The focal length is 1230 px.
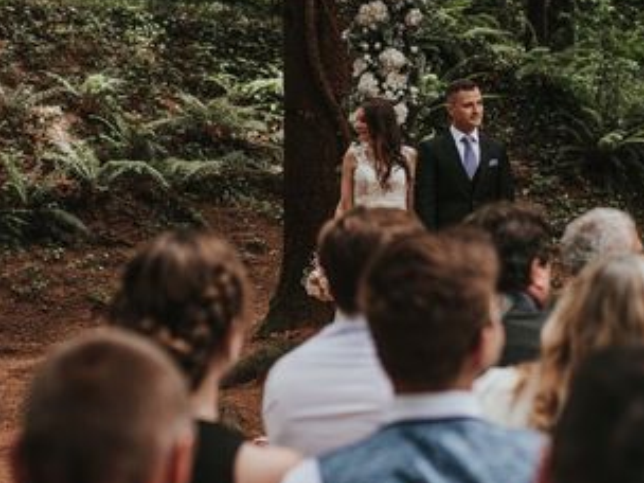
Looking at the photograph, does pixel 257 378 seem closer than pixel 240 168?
Yes

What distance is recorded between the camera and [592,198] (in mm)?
15549

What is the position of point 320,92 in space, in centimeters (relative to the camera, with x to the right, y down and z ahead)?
(-1, -119, 985)

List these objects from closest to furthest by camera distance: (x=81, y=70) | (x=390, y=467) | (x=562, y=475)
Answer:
(x=562, y=475) → (x=390, y=467) → (x=81, y=70)

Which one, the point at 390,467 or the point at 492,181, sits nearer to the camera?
the point at 390,467

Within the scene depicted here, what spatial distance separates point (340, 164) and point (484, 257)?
6.96 m

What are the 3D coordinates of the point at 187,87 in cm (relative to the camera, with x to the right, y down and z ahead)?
(-172, -197, 1591)

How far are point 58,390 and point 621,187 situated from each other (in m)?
14.4

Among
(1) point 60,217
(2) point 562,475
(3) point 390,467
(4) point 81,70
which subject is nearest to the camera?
(2) point 562,475

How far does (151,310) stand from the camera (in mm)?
3303

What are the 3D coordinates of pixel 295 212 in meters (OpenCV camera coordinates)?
(-0.21, -0.23, 10.03)

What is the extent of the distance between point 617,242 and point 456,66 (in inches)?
482

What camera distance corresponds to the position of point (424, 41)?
17.1 metres

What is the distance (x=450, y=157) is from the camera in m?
8.75

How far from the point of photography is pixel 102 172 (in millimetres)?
13418

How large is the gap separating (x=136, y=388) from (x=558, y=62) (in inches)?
630

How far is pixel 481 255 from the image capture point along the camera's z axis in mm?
2995

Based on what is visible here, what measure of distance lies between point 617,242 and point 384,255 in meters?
2.04

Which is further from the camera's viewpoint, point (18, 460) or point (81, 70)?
point (81, 70)

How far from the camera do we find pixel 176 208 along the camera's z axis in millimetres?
13676

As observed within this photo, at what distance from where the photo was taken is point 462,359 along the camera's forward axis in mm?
2856

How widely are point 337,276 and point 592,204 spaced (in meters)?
11.8

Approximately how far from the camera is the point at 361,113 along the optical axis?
8661 millimetres
